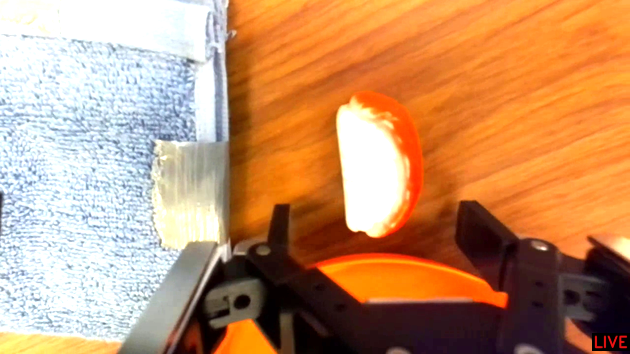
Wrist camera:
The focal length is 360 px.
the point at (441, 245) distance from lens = 7.1 in
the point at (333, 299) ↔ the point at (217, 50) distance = 4.0 in
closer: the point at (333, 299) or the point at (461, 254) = the point at (333, 299)
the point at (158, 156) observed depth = 5.8 in
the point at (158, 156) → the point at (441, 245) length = 5.4 in
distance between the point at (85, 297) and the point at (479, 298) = 7.2 in
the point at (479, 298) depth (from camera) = 6.6 in
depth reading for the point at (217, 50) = 5.4 in
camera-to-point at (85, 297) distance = 6.6 in
